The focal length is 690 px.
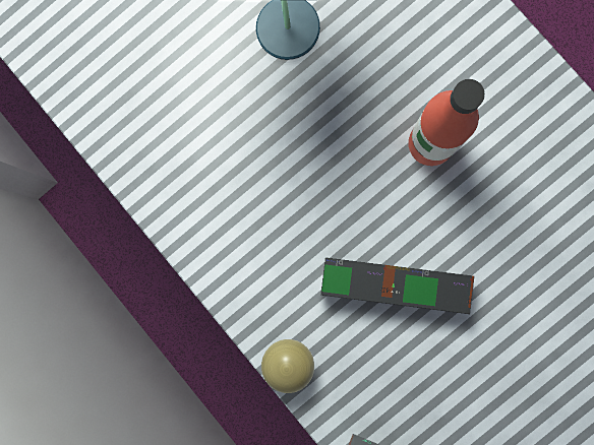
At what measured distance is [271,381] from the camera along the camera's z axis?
2.717 feet

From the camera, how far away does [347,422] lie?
87.4cm

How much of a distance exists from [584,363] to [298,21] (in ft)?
1.876

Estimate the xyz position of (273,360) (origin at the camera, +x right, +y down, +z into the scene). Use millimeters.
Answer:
(-29, 167, 825)

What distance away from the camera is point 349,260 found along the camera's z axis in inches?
33.54

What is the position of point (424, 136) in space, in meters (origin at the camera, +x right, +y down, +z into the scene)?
(0.144, -0.097, 0.787)

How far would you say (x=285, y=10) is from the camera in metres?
0.852

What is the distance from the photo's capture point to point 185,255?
901 mm

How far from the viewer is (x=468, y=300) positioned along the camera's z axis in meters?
0.841

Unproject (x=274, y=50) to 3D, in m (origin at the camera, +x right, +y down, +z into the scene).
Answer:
(-0.030, -0.226, 0.912)

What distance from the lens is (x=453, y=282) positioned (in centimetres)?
84.4

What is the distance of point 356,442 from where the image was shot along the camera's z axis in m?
0.827

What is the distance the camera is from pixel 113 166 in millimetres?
915
